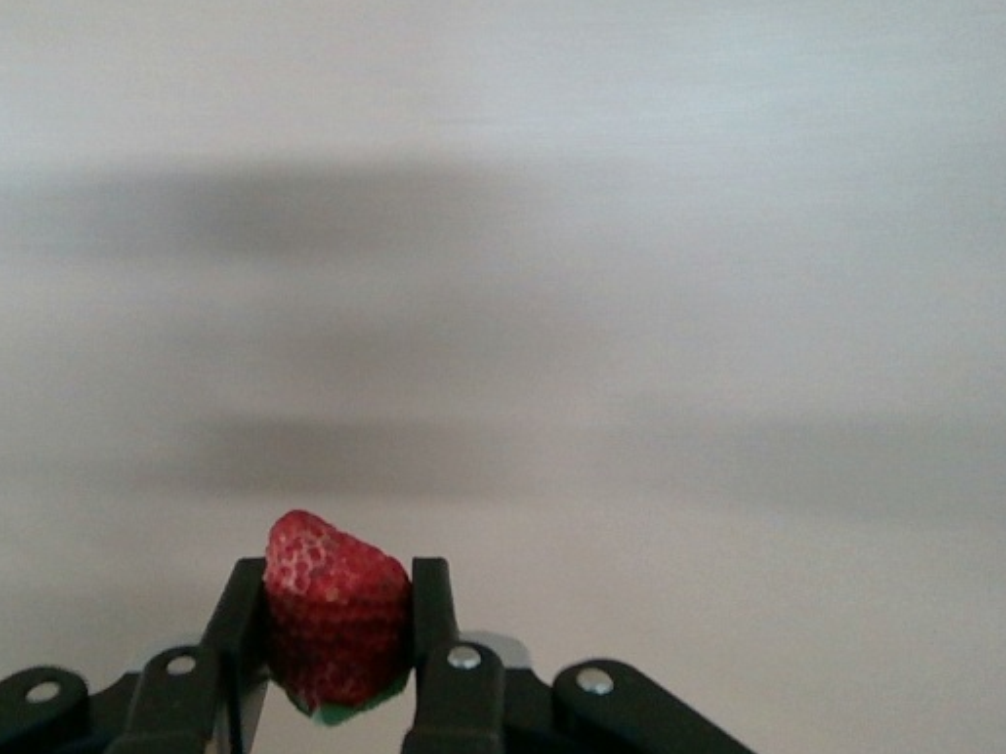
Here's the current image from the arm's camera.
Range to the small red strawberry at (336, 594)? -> approximately 139 millimetres
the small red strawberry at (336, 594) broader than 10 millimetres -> yes
